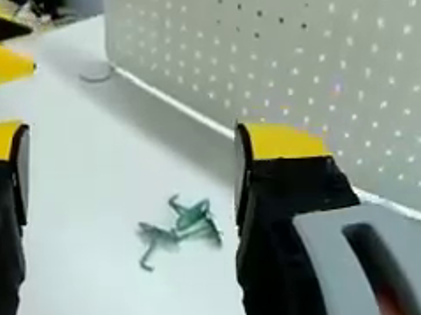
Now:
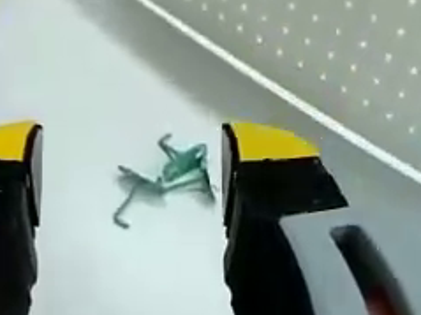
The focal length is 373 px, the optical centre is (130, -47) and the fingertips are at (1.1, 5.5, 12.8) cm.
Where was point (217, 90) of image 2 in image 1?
[214, 157]
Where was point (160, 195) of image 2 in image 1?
[175, 242]
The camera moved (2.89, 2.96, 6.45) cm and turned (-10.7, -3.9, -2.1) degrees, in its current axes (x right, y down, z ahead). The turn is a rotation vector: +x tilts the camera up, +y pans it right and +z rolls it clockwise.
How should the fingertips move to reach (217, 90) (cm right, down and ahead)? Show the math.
Same point in image 1: (214, 157)
Lens distortion: too large to triangulate
Depth by eye ≈ 35.1 cm
Right of the camera ≈ 8.7 cm
Down from the camera ≈ 13.9 cm
From the fingertips = (right, down, depth) − fingertips = (8.7, 13.9, 35.1) − (1.1, 5.5, 12.8) = (7.6, 8.4, 22.3) cm
Would the fingertips close on that exact spot? no
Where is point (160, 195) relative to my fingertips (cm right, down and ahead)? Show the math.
Same point in image 1: (175, 242)
Lens distortion: too large to triangulate
Depth by eye ≈ 24.3 cm
Right of the camera ≈ 2.3 cm
Down from the camera ≈ 18.7 cm
From the fingertips = (right, down, depth) − fingertips = (2.3, 18.7, 24.3) − (1.1, 5.5, 12.8) = (1.2, 13.2, 11.5) cm
Would the fingertips close on that exact spot? no
